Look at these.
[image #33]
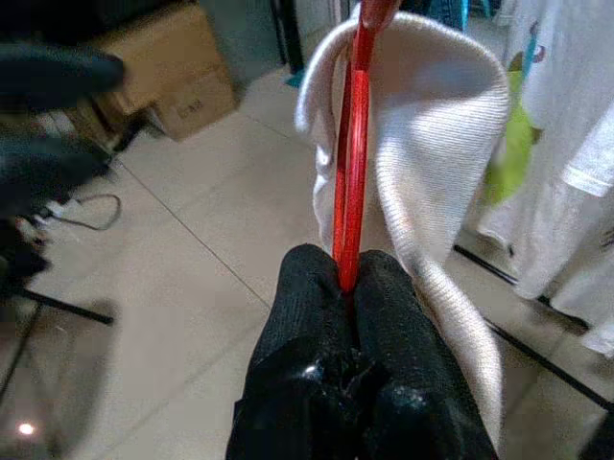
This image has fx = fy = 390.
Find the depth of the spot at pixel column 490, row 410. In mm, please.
That's 77 mm.
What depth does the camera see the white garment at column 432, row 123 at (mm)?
It's about 108 mm away.
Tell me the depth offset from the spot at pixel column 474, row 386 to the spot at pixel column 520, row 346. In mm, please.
Around 772 mm, I think.
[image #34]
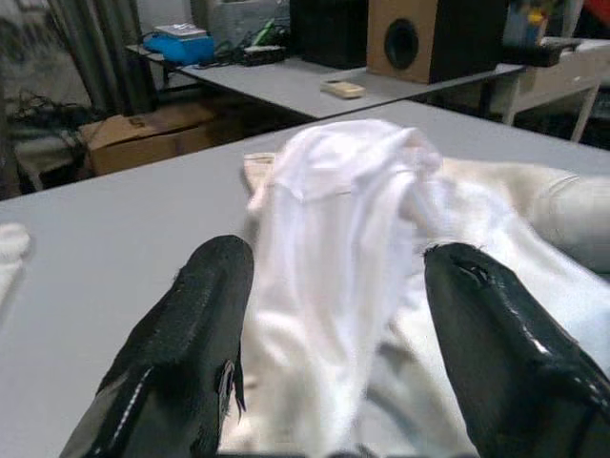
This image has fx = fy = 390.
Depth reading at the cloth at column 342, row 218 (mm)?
235 mm from the camera.
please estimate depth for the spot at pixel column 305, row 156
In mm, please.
It's roughly 263 mm from the lens.
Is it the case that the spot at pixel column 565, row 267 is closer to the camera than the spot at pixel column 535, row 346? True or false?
False.
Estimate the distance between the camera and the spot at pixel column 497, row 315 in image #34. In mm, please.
Maybe 68 mm.
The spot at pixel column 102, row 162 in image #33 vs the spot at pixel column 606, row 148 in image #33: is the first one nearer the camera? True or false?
True.
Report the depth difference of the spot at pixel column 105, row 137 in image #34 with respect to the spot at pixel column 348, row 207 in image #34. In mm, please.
It's 906 mm farther away.
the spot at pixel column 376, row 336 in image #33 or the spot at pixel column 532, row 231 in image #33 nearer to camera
Closer: the spot at pixel column 376, row 336 in image #33
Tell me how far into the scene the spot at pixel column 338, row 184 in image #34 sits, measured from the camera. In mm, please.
Roughly 240 mm.
